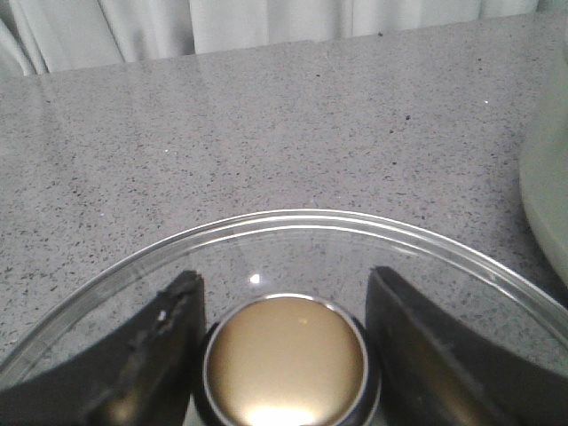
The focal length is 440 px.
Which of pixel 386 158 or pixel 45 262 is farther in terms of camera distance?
pixel 386 158

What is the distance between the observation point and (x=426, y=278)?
0.681 feet

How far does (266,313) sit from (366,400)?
0.032 m

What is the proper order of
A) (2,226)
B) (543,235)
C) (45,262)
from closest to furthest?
(543,235), (45,262), (2,226)

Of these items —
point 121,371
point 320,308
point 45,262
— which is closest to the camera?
point 121,371

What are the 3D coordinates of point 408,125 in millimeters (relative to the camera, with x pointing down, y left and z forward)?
(-52, -93, 327)

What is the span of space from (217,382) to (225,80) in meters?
0.357

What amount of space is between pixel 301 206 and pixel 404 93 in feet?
0.568

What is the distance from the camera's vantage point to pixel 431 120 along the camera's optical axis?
0.331 metres

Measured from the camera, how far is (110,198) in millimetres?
276

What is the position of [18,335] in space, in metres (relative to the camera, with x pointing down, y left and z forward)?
(0.063, 0.119, 0.197)

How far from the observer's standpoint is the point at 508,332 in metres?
0.182

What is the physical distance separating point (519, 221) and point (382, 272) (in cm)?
16.3

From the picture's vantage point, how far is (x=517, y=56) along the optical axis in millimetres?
419

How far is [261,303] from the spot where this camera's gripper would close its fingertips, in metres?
0.007

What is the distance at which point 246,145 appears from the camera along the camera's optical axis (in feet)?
1.047

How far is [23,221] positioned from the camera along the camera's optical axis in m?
0.264

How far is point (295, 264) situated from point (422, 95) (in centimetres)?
21.6

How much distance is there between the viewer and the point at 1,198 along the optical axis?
284 millimetres

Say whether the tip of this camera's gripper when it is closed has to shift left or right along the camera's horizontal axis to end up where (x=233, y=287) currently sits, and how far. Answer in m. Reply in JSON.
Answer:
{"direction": "left", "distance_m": 0.024}

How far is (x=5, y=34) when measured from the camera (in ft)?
1.444

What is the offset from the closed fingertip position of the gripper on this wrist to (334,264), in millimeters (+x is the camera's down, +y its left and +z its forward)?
(1, -25, 102)

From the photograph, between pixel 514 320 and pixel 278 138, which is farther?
pixel 278 138

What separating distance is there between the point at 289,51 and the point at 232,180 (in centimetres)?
23.9

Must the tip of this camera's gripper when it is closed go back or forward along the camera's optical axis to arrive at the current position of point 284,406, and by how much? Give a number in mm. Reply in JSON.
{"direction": "back", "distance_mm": 22}

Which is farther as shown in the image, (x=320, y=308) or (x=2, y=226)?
(x=2, y=226)

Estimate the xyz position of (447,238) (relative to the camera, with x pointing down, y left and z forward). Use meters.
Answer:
(0.022, -0.084, 0.226)
